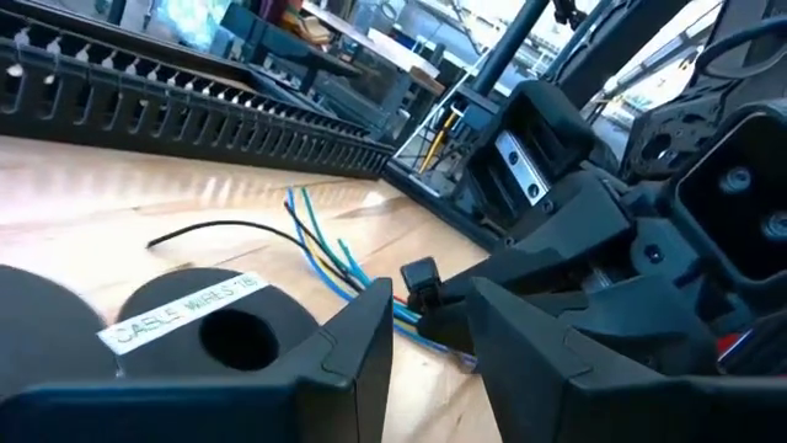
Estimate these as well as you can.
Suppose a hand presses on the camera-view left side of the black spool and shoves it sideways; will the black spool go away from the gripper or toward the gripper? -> toward the gripper
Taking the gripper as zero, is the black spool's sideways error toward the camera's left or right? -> left
